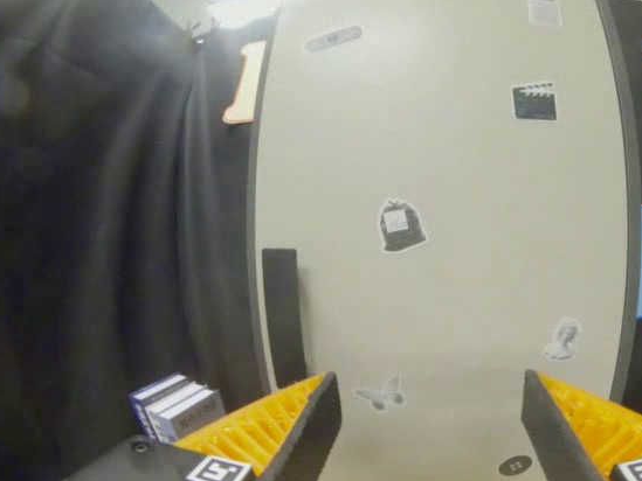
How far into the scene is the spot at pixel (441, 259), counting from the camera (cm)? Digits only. 29.7
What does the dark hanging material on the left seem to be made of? It seems to be made of fabric.
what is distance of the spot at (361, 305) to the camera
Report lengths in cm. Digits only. 31.2
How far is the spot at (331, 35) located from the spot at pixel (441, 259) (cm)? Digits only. 25.5
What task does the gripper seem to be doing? Possibly reaching toward the pale panel
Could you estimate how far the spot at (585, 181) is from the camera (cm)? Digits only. 26.4
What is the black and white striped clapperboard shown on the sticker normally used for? It is used to mark the start of a take when filming.
